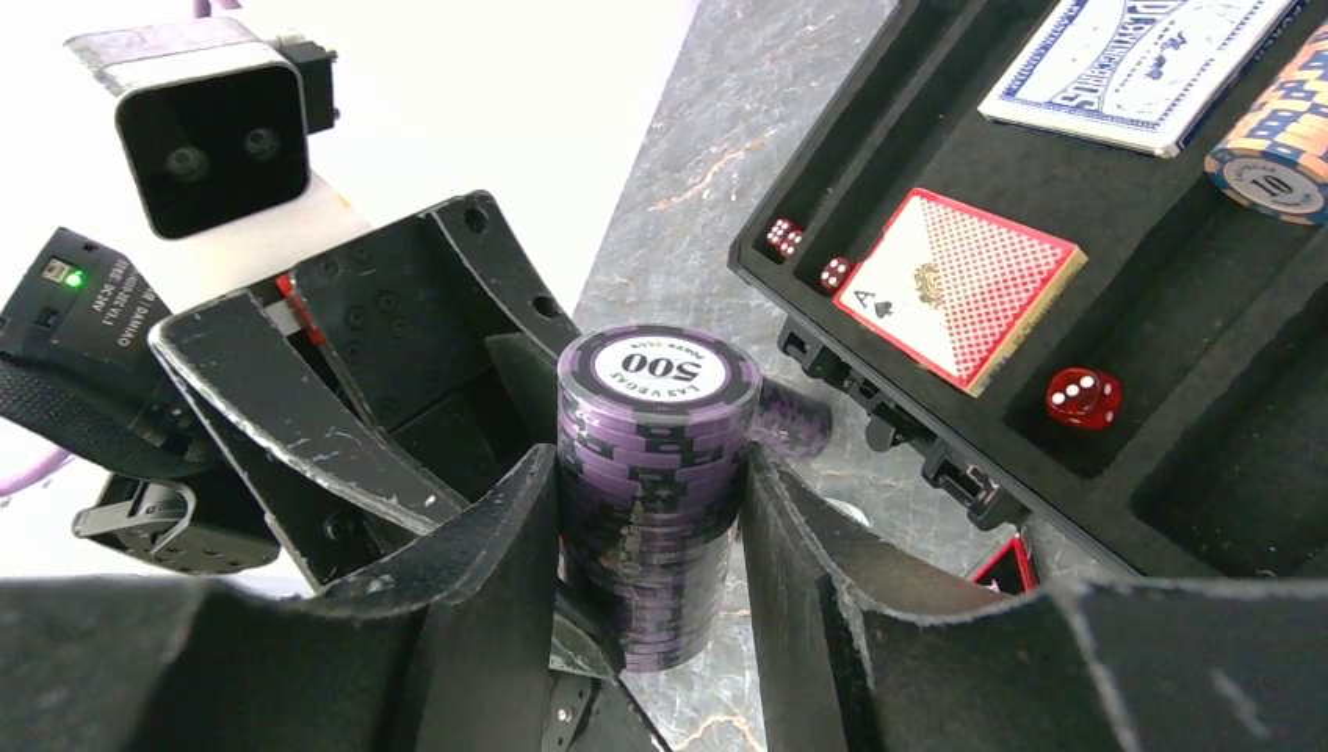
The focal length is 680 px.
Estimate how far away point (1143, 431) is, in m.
0.211
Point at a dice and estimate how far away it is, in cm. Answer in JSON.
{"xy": [837, 270], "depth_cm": 35.1}
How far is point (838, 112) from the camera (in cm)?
40.1
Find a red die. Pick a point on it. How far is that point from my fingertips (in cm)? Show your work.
Where the fingertips would meet: at (653, 454), depth ≈ 15.0 cm
Red die: at (1086, 390), depth ≈ 23.4 cm
Forward = object depth - fingertip depth = 23.4 - 15.0 = 8.4 cm
Right of the fingertips ≈ 15.0 cm
Down from the fingertips ≈ -1.2 cm
Straight-line distance = √(forward² + right² + down²) = √(8.4² + 15.0² + (-1.2)²) = 17.2 cm
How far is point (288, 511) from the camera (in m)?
0.162
